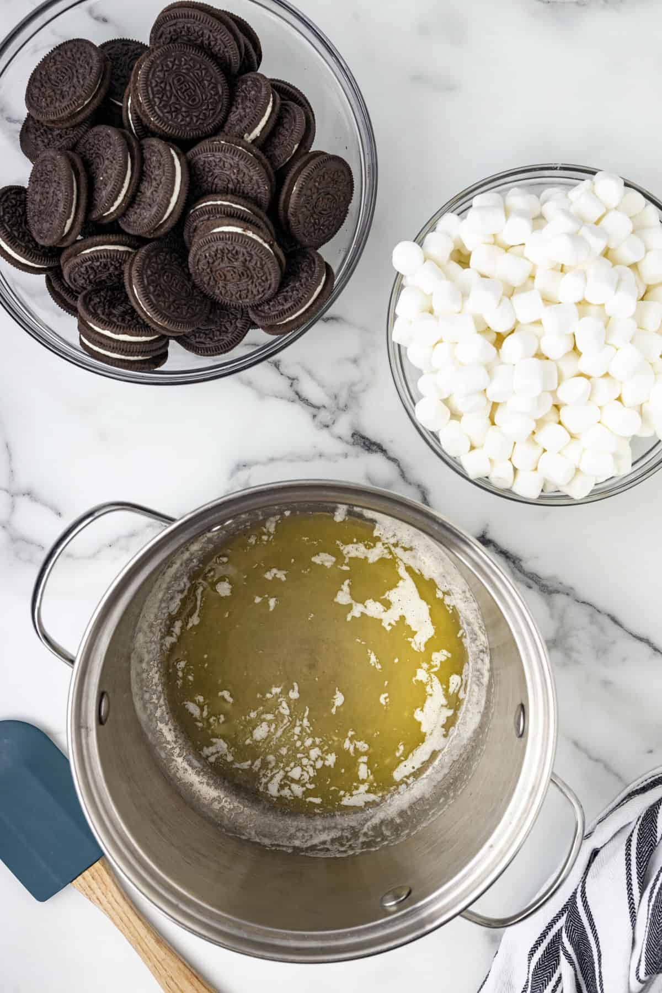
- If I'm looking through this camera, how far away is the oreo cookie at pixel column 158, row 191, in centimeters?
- About 50.0 cm
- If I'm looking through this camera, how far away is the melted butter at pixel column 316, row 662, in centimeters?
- About 58.8 cm
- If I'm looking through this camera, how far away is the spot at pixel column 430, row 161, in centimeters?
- About 57.7 cm
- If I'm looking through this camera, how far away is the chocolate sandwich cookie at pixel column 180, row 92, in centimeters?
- About 49.8 cm
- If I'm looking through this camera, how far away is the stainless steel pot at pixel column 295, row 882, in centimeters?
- About 57.1 cm
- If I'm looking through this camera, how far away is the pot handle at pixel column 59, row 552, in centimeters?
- About 51.5 cm
